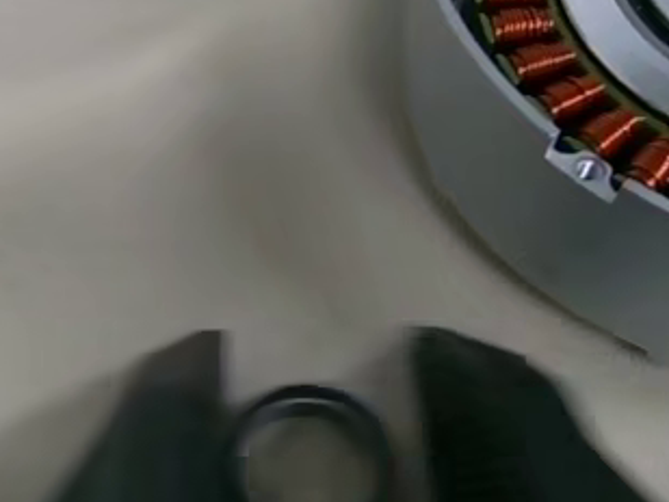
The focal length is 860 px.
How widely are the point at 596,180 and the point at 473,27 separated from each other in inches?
1.16

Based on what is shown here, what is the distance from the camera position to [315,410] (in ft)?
0.327

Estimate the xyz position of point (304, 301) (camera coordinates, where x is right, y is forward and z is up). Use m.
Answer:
(-0.004, 0.108, -0.006)

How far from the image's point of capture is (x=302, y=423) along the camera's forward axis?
0.325 feet

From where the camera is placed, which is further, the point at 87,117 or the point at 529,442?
the point at 87,117

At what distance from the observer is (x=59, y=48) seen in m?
0.125

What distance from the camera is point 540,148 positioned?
0.298 ft

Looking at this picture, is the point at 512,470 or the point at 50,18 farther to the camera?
the point at 50,18

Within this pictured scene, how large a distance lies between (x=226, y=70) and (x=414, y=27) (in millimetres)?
31

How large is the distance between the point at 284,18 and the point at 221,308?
0.049m

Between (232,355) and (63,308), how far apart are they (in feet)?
0.073

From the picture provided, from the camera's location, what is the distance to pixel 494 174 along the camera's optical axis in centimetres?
10.0

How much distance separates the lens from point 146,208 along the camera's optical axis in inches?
4.45

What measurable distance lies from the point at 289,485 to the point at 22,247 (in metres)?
0.047

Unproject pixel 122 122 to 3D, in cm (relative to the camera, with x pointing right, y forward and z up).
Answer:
(-3.0, 12.0, 1.8)

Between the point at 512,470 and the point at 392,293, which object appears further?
the point at 392,293

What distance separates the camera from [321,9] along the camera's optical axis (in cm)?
13.2

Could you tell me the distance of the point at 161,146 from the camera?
0.118m

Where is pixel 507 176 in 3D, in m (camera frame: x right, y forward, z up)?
(0.019, 0.098, 0.008)

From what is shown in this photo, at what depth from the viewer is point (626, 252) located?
0.300 ft
